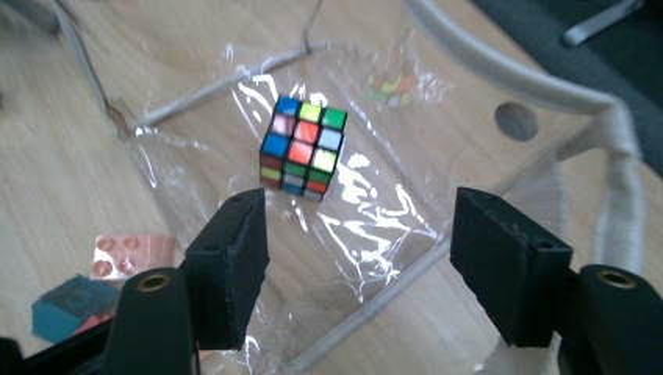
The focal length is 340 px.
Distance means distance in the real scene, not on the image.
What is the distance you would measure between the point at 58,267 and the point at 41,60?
199 millimetres

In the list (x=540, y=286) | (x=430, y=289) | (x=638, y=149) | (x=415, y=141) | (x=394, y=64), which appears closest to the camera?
(x=540, y=286)

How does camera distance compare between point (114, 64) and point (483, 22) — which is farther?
point (483, 22)

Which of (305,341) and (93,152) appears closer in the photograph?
(305,341)

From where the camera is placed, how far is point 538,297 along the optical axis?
67 mm

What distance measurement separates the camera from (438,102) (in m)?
0.352

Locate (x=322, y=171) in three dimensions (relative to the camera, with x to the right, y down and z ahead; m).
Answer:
(-0.005, -0.013, 0.243)

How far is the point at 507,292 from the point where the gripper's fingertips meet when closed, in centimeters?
5.1

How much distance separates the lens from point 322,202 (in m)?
0.293

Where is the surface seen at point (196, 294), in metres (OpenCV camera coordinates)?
(-0.027, 0.021, 0.067)

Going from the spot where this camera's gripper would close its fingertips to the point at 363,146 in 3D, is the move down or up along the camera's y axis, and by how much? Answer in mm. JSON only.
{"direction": "up", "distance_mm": 48}

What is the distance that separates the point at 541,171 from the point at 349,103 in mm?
201

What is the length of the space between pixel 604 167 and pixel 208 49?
1.386 ft

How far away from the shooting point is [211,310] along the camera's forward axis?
6.8 centimetres

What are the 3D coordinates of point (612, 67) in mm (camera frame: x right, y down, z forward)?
(1125, -482, 1345)

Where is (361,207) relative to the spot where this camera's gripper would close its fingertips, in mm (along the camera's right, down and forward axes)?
(19, 8, 184)

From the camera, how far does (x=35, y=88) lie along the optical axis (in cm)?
29.8

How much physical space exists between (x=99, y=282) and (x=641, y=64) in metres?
1.915

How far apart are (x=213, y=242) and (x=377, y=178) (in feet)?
0.816

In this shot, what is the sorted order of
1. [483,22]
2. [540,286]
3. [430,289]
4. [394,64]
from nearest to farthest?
1. [540,286]
2. [430,289]
3. [394,64]
4. [483,22]

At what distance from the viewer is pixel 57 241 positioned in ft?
0.831

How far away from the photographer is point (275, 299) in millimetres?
259

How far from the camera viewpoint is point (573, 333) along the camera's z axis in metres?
0.063

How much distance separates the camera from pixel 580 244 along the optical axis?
0.313 m

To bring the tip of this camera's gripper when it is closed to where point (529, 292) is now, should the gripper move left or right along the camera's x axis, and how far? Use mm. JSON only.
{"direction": "right", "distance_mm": 31}

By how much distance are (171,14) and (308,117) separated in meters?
0.215

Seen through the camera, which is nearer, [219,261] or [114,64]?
[219,261]
